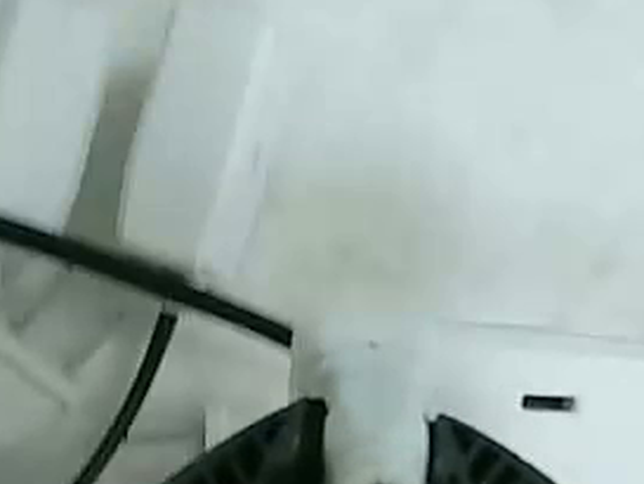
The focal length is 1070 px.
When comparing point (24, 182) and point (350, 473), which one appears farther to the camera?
point (24, 182)

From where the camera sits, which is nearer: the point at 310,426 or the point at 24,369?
the point at 310,426

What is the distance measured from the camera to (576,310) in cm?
22.7

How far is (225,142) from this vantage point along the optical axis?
0.674 ft

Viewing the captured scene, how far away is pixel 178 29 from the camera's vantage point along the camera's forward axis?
0.686ft

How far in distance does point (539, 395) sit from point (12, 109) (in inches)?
4.33

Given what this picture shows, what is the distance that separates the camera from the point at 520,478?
0.118 metres

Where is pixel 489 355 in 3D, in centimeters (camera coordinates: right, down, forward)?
(2.4, 1.6, 15.2)

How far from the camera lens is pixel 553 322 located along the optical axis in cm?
22.6

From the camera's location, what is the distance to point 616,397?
0.155m

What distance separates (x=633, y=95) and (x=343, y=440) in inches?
5.53

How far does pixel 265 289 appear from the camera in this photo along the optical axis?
231 millimetres

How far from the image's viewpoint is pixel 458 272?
0.756ft

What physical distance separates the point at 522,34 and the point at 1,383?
137mm

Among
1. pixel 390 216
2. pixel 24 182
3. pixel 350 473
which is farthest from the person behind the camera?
pixel 390 216

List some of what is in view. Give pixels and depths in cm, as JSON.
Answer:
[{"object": "white two-prong plug", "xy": [357, 409], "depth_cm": 13.6}, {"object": "white outlet block", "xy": [555, 395], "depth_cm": 15.3}]

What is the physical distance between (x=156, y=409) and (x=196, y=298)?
3.2 centimetres

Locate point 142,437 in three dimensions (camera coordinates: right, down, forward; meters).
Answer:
(-0.037, 0.040, 0.221)
